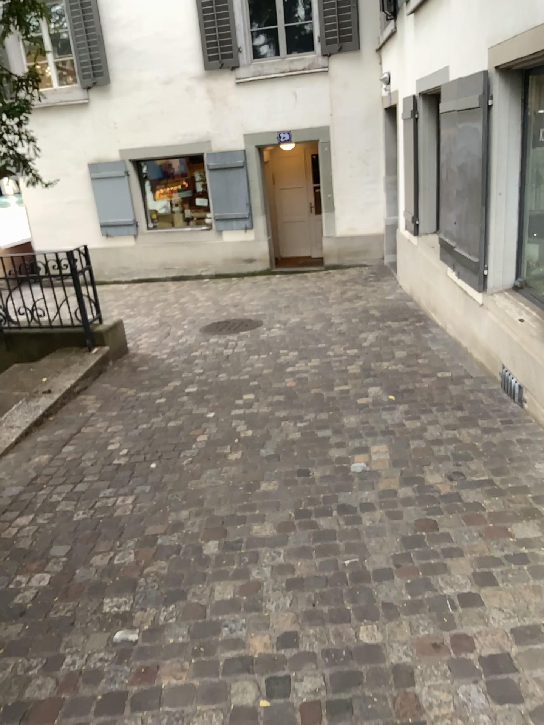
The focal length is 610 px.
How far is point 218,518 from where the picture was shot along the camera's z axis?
2.87 m

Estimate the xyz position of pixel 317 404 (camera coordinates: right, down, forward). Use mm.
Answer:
(314, 340, 4098)

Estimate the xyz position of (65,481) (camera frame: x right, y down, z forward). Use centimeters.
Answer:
(-117, 72, 345)

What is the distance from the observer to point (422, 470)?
9.93ft

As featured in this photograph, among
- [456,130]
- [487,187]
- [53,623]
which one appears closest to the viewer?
[53,623]

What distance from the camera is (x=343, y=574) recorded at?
233cm

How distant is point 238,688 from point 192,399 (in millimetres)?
2805

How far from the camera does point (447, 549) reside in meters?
2.38

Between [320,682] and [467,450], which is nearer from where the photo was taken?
[320,682]

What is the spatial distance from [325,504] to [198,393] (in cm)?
199

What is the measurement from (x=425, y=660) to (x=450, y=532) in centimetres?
70

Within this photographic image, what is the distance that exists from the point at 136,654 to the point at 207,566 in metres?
0.50

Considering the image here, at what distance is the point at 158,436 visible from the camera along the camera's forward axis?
3941 millimetres

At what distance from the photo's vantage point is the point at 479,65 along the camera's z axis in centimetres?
384

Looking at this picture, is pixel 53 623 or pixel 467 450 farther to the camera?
pixel 467 450

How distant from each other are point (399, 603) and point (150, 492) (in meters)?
1.53

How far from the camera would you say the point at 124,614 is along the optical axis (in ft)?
7.45

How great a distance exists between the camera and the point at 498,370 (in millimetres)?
4043

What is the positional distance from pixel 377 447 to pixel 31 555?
1820mm

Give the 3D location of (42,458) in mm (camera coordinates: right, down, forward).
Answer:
(-1425, 651, 3795)

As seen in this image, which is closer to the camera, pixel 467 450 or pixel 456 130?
pixel 467 450

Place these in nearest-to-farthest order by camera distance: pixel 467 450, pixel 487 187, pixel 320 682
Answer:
1. pixel 320 682
2. pixel 467 450
3. pixel 487 187

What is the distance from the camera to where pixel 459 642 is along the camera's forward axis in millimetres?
1915
